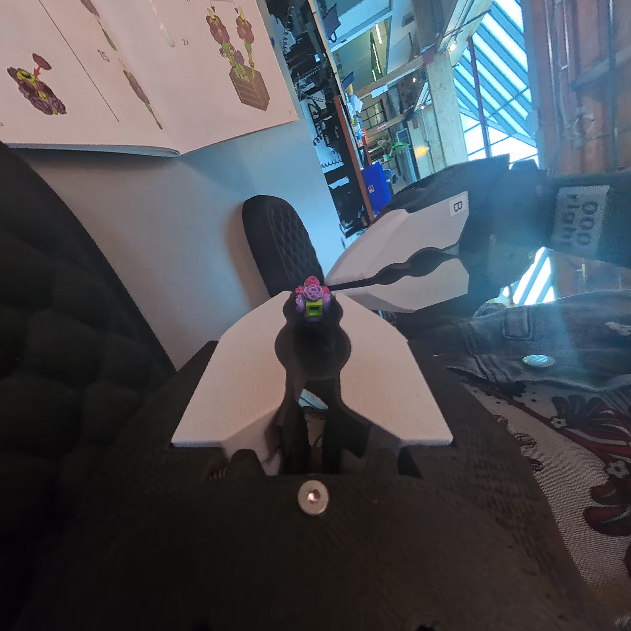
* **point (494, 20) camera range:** 4.4 metres.
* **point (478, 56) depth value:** 4.9 metres.
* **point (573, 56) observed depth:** 2.9 metres.
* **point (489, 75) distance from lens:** 4.8 metres.
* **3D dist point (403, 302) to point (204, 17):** 0.2 metres.
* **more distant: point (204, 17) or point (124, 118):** Point (204, 17).
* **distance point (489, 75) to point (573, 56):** 2.3 metres.
